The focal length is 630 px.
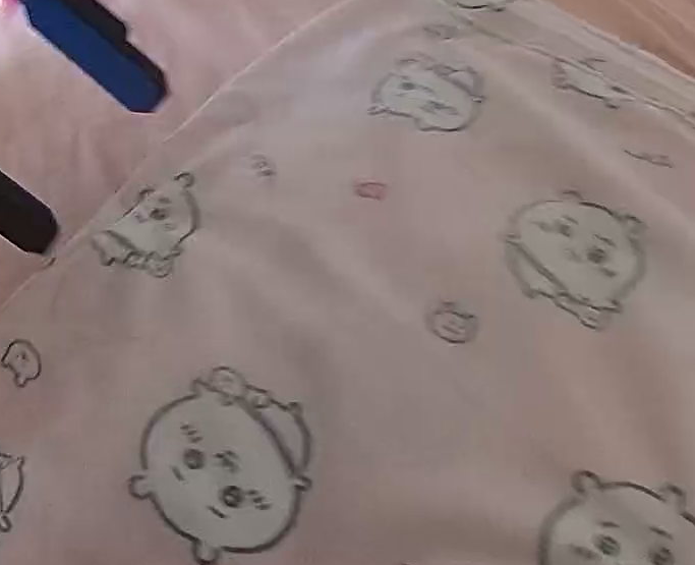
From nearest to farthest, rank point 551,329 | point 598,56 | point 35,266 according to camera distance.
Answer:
point 551,329 < point 35,266 < point 598,56

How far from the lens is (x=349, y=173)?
0.182 m

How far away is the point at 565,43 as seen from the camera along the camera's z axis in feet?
0.710

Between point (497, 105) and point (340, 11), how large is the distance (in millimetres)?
84

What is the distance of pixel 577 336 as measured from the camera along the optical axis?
144 mm

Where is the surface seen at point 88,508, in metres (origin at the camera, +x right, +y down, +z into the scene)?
(-0.061, 0.048, 0.129)

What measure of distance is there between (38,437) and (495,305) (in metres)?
0.118

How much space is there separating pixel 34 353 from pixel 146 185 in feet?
0.205

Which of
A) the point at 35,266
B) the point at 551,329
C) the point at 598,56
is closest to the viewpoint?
the point at 551,329

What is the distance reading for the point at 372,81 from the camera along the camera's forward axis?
208 mm

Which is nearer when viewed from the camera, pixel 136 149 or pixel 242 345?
pixel 242 345

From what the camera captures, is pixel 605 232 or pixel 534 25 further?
pixel 534 25

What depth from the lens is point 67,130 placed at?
222mm

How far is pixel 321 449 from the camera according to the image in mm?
133

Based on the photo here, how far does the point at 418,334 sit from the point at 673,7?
0.825ft

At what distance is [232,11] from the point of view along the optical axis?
26.8 centimetres

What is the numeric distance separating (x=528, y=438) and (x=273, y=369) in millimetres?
60

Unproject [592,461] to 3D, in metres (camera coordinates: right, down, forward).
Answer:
(0.053, 0.038, 0.124)

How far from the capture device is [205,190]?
18.4 cm

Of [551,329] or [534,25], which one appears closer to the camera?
[551,329]

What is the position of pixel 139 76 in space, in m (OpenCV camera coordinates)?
(-0.066, -0.066, 0.184)

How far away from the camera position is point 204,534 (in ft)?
0.406

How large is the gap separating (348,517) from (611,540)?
0.055 m
